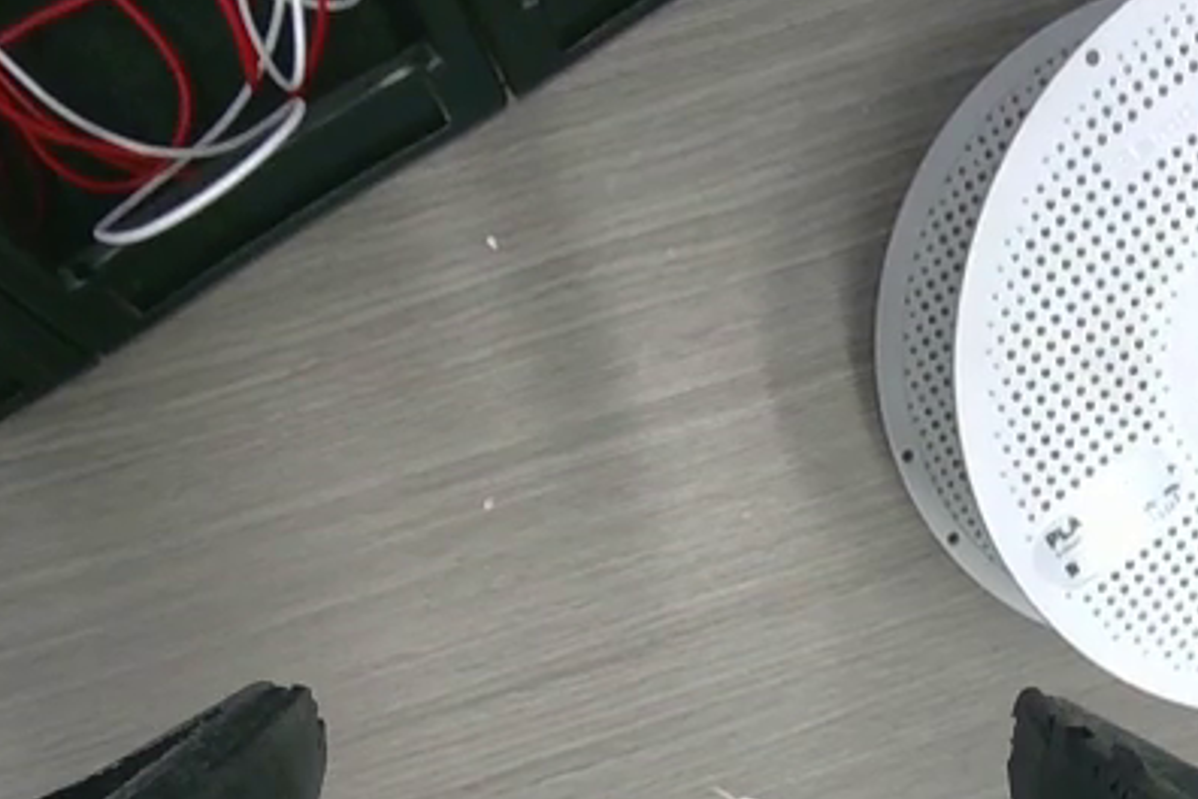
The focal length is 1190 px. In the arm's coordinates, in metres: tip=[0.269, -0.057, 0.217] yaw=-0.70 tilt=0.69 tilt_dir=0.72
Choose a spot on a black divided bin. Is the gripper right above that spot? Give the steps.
Black divided bin: pixel (549, 4)
Where the gripper would land: (579, 491)
Error right in the image: about -0.009 m
Error up in the image: about 0.121 m
Image right, in the arm's axes = (cos(yaw), sin(yaw)) = (cos(-0.70), sin(-0.70)) = (0.765, -0.644)
Image up, in the arm's axes = (-sin(yaw), cos(yaw)) = (0.644, 0.765)
Move = error right * image right + error up * image up = -0.009 * (0.765, -0.644) + 0.121 * (0.644, 0.765) = (0.071, 0.098) m
New position = tip + move = (0.269, -0.057) + (0.071, 0.098) = (0.340, 0.041) m
Distance to move = sqrt(0.071^2 + 0.098^2) = 0.121 m
Lined up (within 0.02 m)? 0.121 >= 0.02, so no
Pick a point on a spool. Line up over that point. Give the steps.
Spool: pixel (1132, 443)
Where the gripper would land: (579, 491)
Error right in the image: about 0.134 m
Error up in the image: about 0.019 m
Image right, in the arm's axes = (cos(yaw), sin(yaw)) = (cos(-0.70), sin(-0.70)) = (0.765, -0.644)
Image up, in the arm's axes = (-sin(yaw), cos(yaw)) = (0.644, 0.765)
Move = error right * image right + error up * image up = 0.134 * (0.765, -0.644) + 0.019 * (0.644, 0.765) = (0.115, -0.072) m
New position = tip + move = (0.269, -0.057) + (0.115, -0.072) = (0.384, -0.129) m
Distance to move = sqrt(0.115^2 + (-0.072)^2) = 0.136 m
Lined up to begin with (within 0.02 m)? 0.136 >= 0.02, so no
